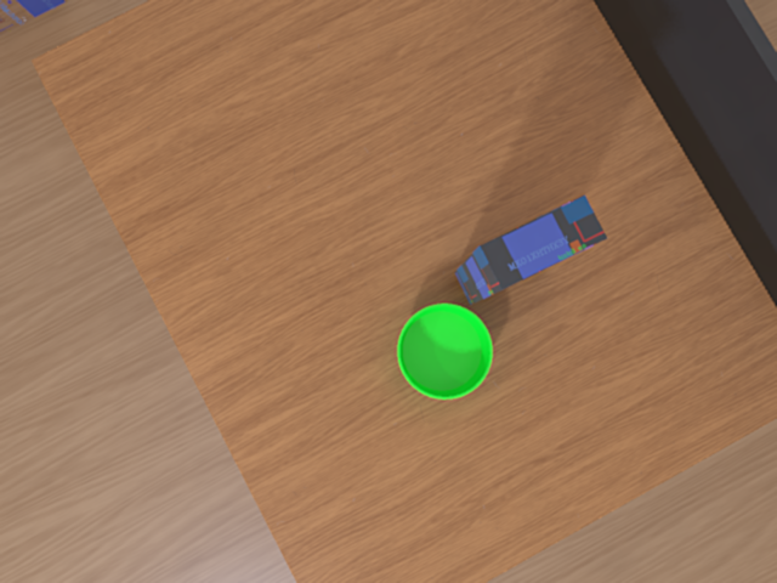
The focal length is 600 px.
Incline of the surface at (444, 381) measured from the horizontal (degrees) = 0
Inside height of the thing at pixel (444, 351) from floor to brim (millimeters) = 44
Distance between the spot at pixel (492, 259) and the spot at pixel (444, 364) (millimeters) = 258
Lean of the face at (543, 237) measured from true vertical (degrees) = 90
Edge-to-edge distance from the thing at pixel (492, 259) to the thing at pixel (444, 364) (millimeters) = 13
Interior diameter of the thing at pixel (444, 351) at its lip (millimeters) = 118
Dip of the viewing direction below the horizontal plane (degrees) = 85
